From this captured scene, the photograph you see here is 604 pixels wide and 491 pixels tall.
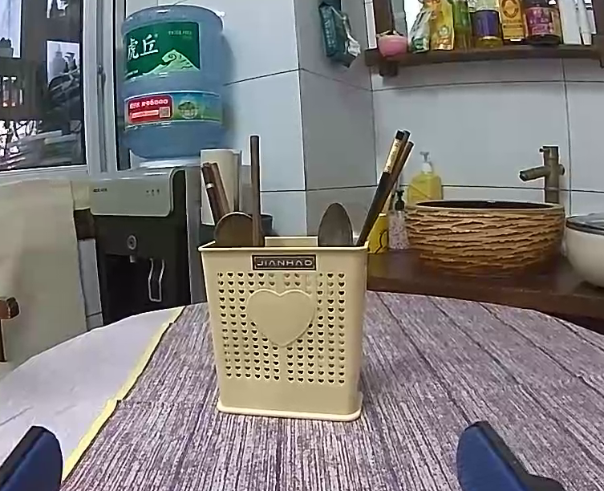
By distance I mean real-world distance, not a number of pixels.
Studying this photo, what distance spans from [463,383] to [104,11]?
1333 mm

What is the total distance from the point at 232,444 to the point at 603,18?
1331mm

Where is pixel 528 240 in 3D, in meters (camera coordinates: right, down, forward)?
(0.461, -0.018, 0.932)

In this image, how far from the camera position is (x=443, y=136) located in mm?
1375

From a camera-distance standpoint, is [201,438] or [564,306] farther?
[564,306]

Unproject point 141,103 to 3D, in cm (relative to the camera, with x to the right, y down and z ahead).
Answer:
(-37.3, -34.4, 109.6)

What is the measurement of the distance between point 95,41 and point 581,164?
4.494 ft

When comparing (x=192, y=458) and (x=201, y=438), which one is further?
(x=201, y=438)

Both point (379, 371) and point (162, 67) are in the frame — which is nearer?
point (379, 371)

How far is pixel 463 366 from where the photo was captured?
524mm

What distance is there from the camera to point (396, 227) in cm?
133.8

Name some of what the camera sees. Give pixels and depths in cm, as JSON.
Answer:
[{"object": "protruding spoon", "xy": [335, 225], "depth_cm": 44.3}]

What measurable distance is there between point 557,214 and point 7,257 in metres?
1.247

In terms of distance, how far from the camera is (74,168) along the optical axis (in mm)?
1228

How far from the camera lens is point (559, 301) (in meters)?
0.827

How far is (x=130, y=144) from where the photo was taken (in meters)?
1.166

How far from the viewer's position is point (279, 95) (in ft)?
3.884

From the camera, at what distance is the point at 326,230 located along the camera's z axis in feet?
1.478
